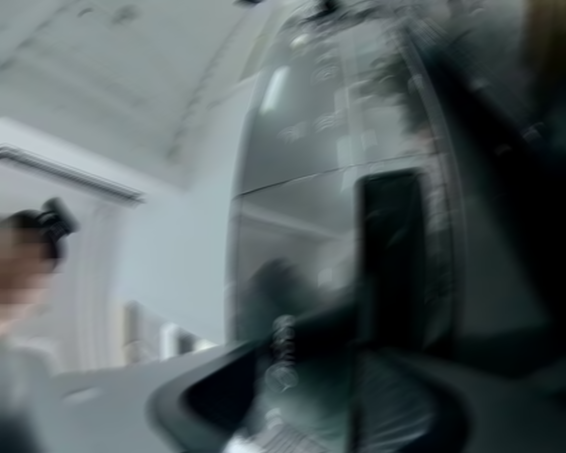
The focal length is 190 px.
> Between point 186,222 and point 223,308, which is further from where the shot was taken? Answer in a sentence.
Given point 223,308 and point 186,222, the farther one from the lens is point 186,222.
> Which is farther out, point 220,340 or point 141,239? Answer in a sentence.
Between point 141,239 and point 220,340, the one that lies farther from the camera is point 141,239.
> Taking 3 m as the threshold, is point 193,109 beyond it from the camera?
No
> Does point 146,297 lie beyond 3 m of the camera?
No
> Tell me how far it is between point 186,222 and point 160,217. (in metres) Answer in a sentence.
The direct distance between point 186,222 and point 160,217 works out to 0.57 m.
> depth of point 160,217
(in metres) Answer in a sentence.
Relative to the camera, point 160,217 sits at a depth of 1.89 m.
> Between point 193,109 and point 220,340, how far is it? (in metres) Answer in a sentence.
The straight-line distance between point 220,340 and point 193,109 is 2.33 m.
